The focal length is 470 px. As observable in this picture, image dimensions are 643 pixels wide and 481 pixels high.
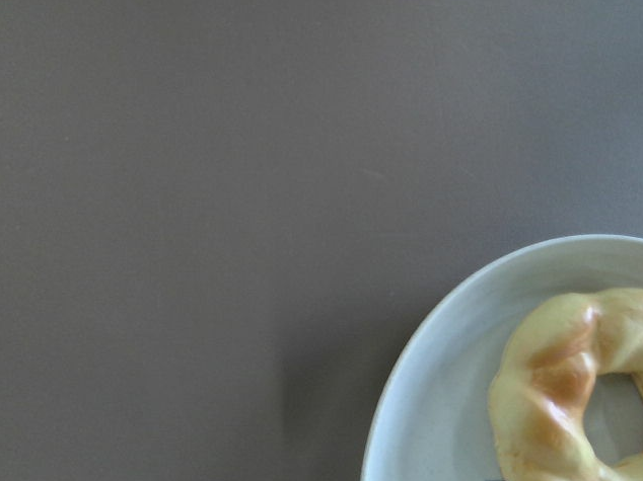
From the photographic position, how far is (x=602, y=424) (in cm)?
20.0

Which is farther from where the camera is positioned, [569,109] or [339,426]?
[569,109]

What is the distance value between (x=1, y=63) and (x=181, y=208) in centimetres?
10.0

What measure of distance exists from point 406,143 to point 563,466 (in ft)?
0.467

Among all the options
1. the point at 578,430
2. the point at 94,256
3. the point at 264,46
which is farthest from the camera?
the point at 264,46

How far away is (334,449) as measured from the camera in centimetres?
18.7

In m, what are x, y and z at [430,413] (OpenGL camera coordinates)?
(0.043, -0.068, -0.185)

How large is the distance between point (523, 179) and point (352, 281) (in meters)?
0.095

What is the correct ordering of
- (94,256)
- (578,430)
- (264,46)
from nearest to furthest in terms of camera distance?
1. (578,430)
2. (94,256)
3. (264,46)

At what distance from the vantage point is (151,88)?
20.7 centimetres

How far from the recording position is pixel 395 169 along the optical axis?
21.4 centimetres

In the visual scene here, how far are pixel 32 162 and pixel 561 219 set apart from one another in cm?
23.3

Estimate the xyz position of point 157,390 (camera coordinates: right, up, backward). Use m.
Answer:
(-0.064, -0.059, -0.184)

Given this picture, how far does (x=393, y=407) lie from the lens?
0.173 metres

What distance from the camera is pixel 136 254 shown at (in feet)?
0.633

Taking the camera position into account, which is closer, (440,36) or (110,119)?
(110,119)

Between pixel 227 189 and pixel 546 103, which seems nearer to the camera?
pixel 227 189

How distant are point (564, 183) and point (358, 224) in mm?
102

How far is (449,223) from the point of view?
21.2cm

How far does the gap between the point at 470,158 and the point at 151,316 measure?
0.512 ft

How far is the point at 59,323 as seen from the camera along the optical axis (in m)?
0.184

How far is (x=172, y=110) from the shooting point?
207 mm

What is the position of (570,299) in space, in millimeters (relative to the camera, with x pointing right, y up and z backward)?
(98, -23, -186)
